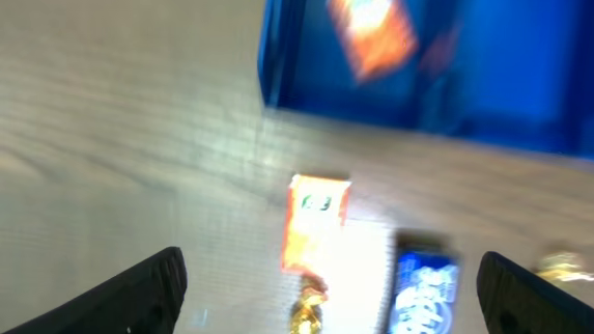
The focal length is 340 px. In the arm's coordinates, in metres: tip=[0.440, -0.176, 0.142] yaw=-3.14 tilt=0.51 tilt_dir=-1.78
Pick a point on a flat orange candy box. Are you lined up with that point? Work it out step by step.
Flat orange candy box: at (314, 220)
Spot straight below the gripper: (315, 203)
Offset right in the picture ≈ 0.000 m
Offset up in the picture ≈ -0.012 m
Picture right, in the arm's axes = (cos(yaw), sin(yaw)) = (cos(-3.14), sin(-3.14)) = (-1.000, -0.002)
Picture up, in the arm's axes = (-sin(yaw), cos(yaw)) = (0.002, -1.000)
Move = offset right × picture right + offset up × picture up = 0.000 × (-1.000, -0.002) + (-0.012) × (0.002, -1.000) = (0.000, 0.012) m
Goal = tip + move = (0.440, -0.176) + (0.000, 0.012) = (0.440, -0.164) m
Distance to move = √(0.000² + 0.012²) = 0.012 m
Lined up (within 0.02 m)? 0.012 < 0.02, so yes
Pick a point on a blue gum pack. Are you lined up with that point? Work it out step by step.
Blue gum pack: at (423, 287)
Spot straight below the gripper: (315, 203)
Offset right in the picture ≈ 0.074 m
Offset up in the picture ≈ -0.055 m
Picture right, in the arm's axes = (cos(yaw), sin(yaw)) = (cos(-3.14), sin(-3.14)) = (-1.000, -0.002)
Picture up, in the arm's axes = (-sin(yaw), cos(yaw)) = (0.002, -1.000)
Move = offset right × picture right + offset up × picture up = 0.074 × (-1.000, -0.002) + (-0.055) × (0.002, -1.000) = (-0.074, 0.055) m
Goal = tip + move = (0.440, -0.176) + (-0.074, 0.055) = (0.366, -0.121) m
Distance to move = √((-0.074)² + 0.055²) = 0.092 m
Lined up (within 0.02 m)? 0.092 ≥ 0.02, so no
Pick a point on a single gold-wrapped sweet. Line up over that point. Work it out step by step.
Single gold-wrapped sweet: at (307, 308)
Spot straight below the gripper: (315, 203)
Offset right in the picture ≈ -0.004 m
Offset up in the picture ≈ -0.078 m
Picture right, in the arm's axes = (cos(yaw), sin(yaw)) = (cos(-3.14), sin(-3.14)) = (-1.000, -0.002)
Picture up, in the arm's axes = (-sin(yaw), cos(yaw)) = (0.002, -1.000)
Move = offset right × picture right + offset up × picture up = -0.004 × (-1.000, -0.002) + (-0.078) × (0.002, -1.000) = (0.004, 0.078) m
Goal = tip + move = (0.440, -0.176) + (0.004, 0.078) = (0.444, -0.098) m
Distance to move = √(0.004² + 0.078²) = 0.078 m
Lined up to begin with (within 0.02 m)? 0.078 ≥ 0.02, so no
